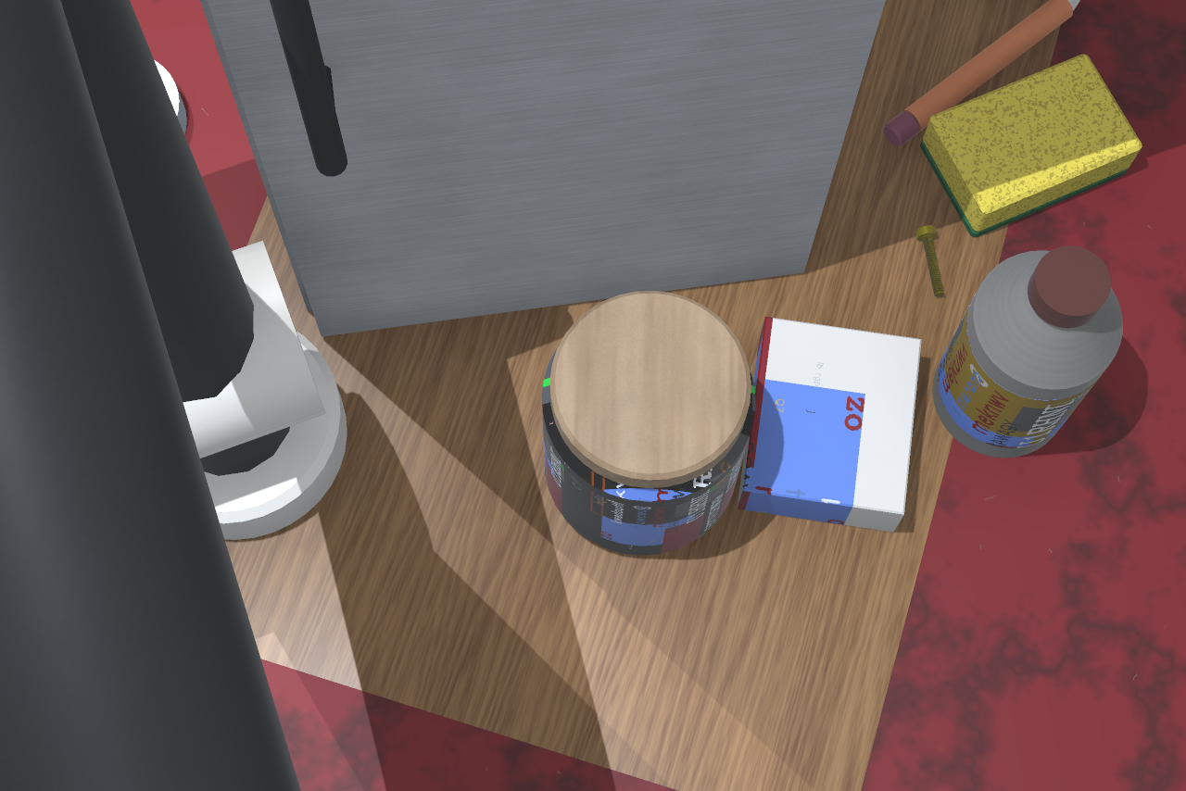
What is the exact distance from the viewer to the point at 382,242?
78.5cm

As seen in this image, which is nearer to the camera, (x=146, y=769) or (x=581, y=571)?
(x=146, y=769)

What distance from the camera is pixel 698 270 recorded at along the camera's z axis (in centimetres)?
86.5

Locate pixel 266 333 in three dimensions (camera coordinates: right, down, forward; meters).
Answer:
(-0.126, -0.024, 0.732)

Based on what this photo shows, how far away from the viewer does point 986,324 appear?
2.546 feet

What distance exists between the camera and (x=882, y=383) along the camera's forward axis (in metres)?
0.84

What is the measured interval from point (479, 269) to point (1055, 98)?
0.941 ft

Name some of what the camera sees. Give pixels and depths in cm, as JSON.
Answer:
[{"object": "sponge", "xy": [1029, 144], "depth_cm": 88.0}, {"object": "jar", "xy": [646, 421], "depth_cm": 74.6}]

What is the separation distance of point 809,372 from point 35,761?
554 millimetres

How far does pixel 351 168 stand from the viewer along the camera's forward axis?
718 millimetres

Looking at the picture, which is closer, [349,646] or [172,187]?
[172,187]

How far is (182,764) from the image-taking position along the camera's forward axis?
32.9 cm

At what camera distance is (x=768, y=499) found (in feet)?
2.72

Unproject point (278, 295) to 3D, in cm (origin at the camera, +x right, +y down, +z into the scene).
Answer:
(-12.2, -3.9, 73.4)

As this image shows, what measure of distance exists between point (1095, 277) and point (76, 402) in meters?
0.51

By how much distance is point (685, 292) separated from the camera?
0.89m

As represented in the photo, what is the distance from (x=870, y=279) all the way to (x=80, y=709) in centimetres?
61.5

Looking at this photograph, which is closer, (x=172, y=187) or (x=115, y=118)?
(x=115, y=118)
